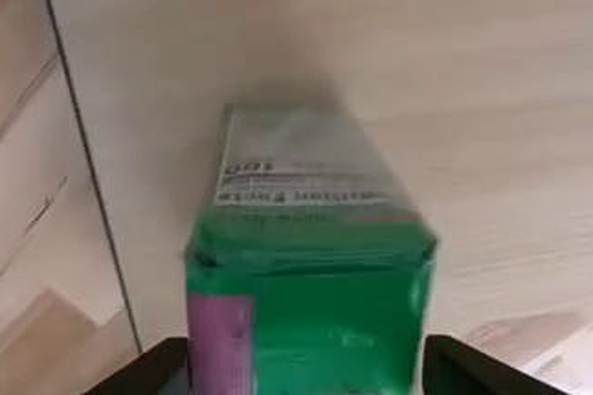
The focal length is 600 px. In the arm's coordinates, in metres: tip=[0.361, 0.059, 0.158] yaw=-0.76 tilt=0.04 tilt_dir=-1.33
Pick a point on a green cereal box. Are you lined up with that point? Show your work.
Green cereal box: at (305, 384)
Where the gripper would land: (316, 359)
Error right in the image ≈ -0.003 m
Error up in the image ≈ -0.001 m
Image right, in the arm's axes = (cos(yaw), sin(yaw)) = (cos(-0.76), sin(-0.76)) = (0.725, -0.689)
Image up, in the arm's axes = (-sin(yaw), cos(yaw)) = (0.689, 0.725)
Move = error right × image right + error up × image up = -0.003 × (0.725, -0.689) + (-0.001) × (0.689, 0.725) = (-0.003, 0.001) m
Goal = tip + move = (0.361, 0.059) + (-0.003, 0.001) = (0.358, 0.060) m
Distance to move = √((-0.003)² + 0.001²) = 0.003 m
Lined up (within 0.02 m)? 0.003 < 0.02, so yes
